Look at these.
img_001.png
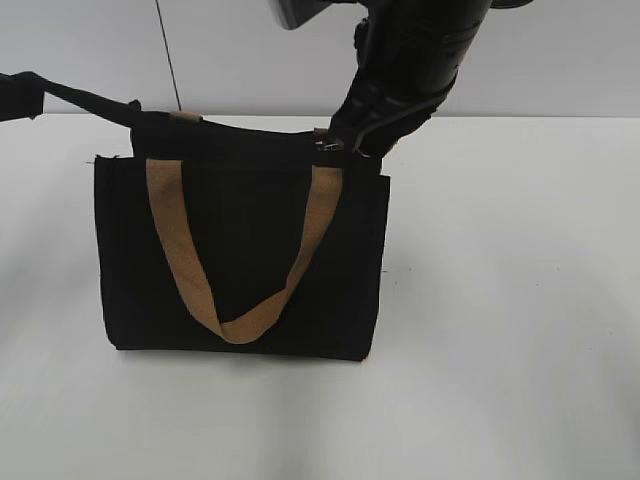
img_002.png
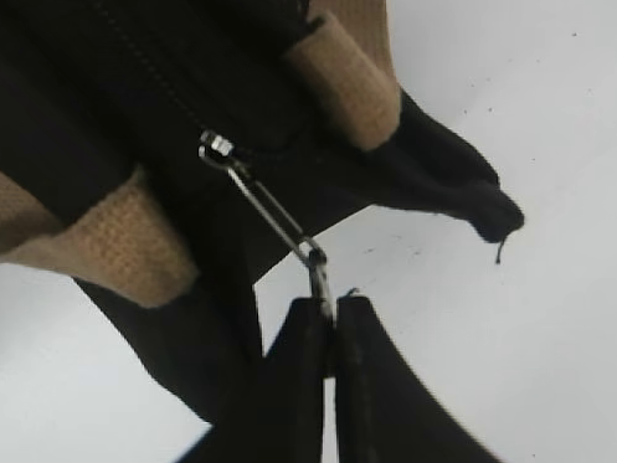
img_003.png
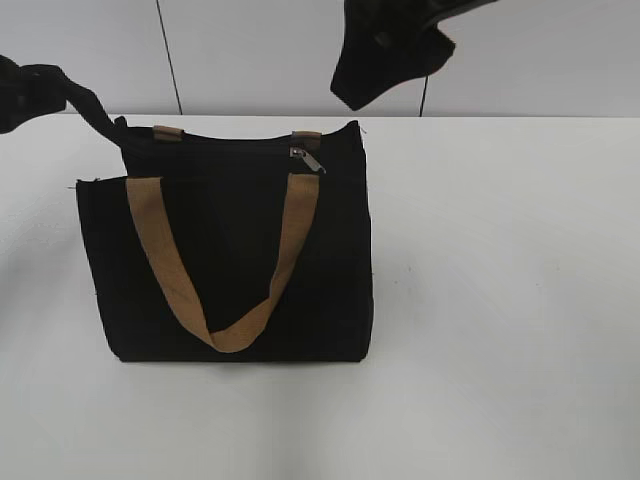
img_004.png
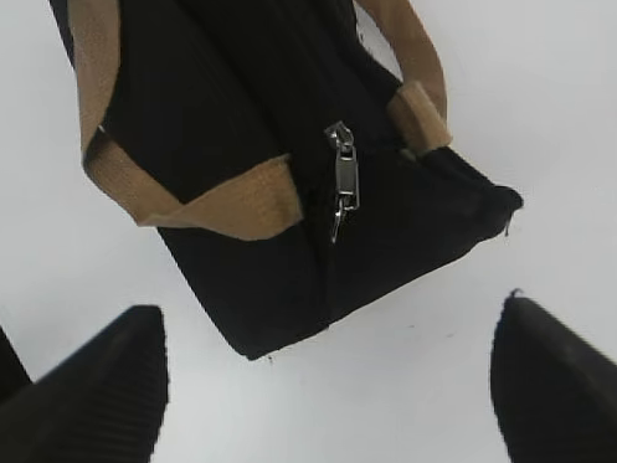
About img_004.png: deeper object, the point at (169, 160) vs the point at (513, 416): The point at (169, 160).
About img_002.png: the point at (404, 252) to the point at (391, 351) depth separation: 22.8 cm.
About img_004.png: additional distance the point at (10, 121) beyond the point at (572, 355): 31.2 cm.
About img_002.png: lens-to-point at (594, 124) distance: 31.8 cm.
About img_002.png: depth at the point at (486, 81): 31.0 cm.
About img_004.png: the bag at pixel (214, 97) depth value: 24.7 cm.
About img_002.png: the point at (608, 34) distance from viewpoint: 31.0 cm.
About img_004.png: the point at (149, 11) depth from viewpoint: 24.9 cm.
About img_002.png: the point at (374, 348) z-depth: 9.7 cm.
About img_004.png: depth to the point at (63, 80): 40.8 cm.
